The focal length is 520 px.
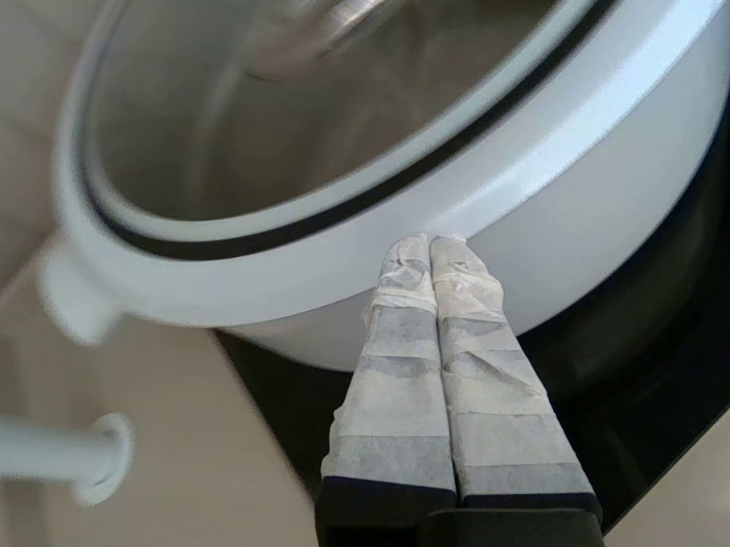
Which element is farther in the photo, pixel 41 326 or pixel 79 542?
pixel 41 326

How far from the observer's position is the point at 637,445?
194 mm

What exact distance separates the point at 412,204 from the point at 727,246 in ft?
0.490

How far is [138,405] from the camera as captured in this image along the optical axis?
0.348 meters

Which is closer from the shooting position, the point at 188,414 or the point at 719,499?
the point at 719,499

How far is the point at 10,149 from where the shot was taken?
0.421 m

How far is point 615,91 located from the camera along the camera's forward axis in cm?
13.1

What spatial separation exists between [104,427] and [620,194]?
1.122 feet

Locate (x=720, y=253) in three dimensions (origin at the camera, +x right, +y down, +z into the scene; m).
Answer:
(0.145, -0.008, 0.205)

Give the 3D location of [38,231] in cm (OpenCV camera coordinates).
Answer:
(-28.6, -3.6, 46.5)

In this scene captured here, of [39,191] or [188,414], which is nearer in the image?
[188,414]

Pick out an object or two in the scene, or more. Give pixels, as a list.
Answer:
- lid [256,132]

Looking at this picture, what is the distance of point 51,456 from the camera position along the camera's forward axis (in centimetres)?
30.8

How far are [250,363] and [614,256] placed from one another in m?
0.205

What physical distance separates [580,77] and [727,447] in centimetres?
14.4

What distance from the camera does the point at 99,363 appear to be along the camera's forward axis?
1.269 ft

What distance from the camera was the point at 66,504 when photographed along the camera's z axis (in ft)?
1.122

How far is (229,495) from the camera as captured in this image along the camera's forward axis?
11.12 inches
